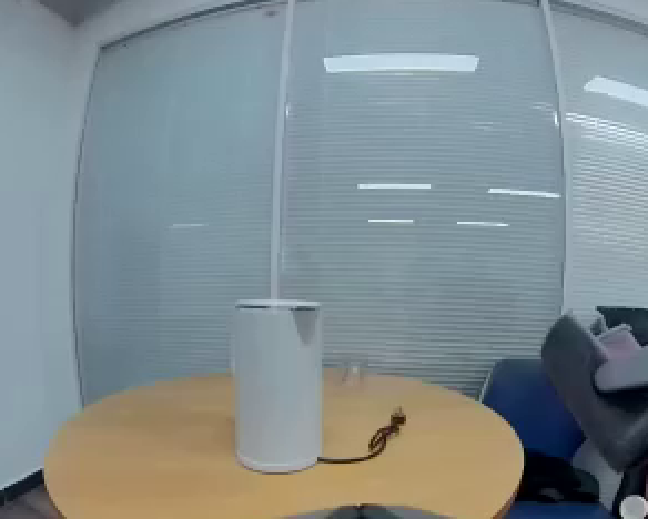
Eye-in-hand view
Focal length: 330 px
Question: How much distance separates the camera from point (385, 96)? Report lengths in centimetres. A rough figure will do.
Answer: Roughly 134 centimetres.

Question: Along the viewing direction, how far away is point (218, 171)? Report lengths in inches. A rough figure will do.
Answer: Roughly 55 inches.

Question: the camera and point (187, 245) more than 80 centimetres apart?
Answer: Yes.

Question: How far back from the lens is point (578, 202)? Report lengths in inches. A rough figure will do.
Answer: Roughly 44 inches.

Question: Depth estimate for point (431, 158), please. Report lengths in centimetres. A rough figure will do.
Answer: Roughly 126 centimetres.

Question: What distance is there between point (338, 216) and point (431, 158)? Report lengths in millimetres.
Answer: Roughly 418 millimetres.

